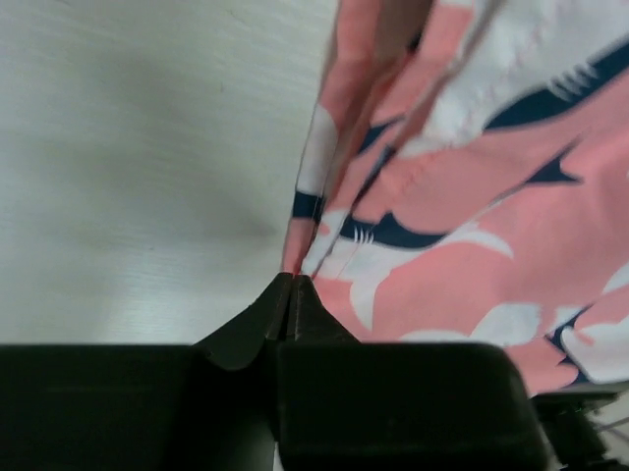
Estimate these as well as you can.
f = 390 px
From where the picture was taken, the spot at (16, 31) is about 9.5cm away.
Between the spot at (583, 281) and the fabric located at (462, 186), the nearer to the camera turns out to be the fabric located at (462, 186).
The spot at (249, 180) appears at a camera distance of 14.2cm.
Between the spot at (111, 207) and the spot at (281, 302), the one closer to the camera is the spot at (281, 302).
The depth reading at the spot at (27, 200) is 13.2cm.
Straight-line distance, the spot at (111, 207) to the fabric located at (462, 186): 12.9cm.
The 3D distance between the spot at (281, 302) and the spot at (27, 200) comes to 9.8cm.
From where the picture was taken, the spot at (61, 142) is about 11.8cm away.
